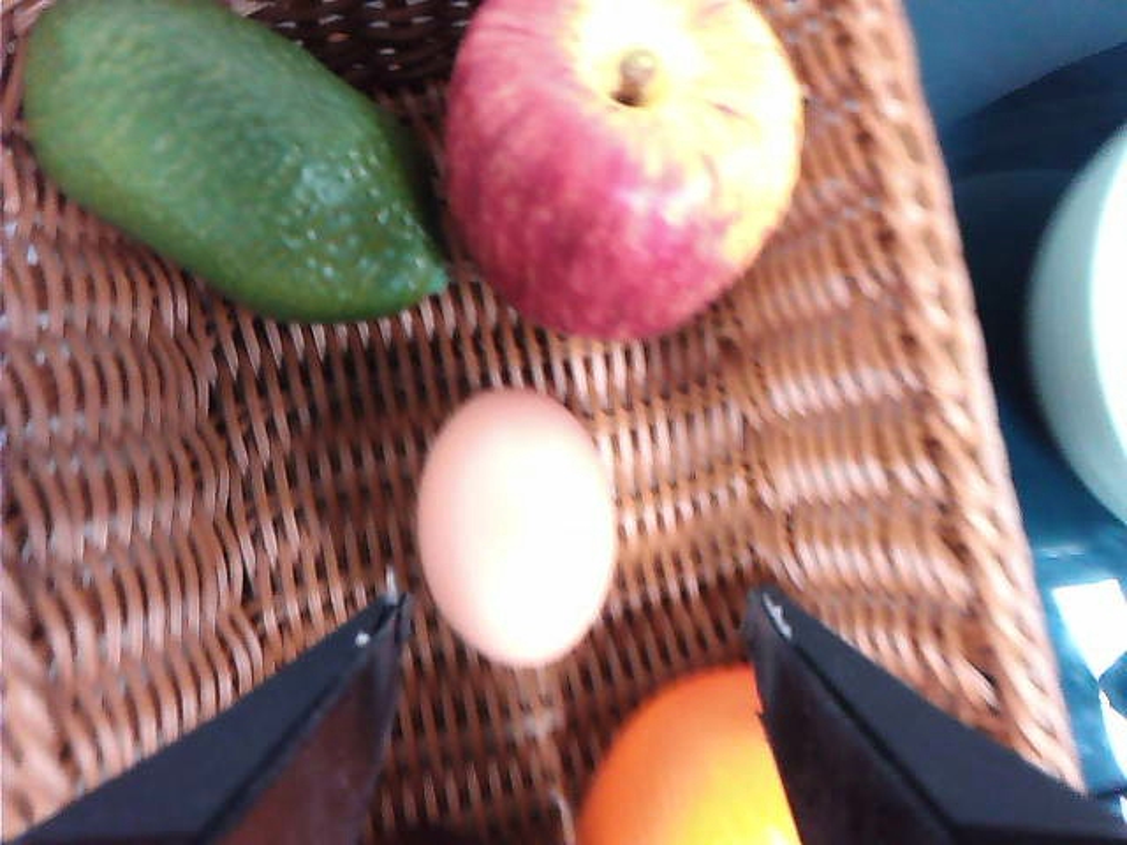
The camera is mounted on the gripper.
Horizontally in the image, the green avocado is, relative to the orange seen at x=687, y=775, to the left.
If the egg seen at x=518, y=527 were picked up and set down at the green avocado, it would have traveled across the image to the left.
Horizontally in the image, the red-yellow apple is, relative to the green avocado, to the right.
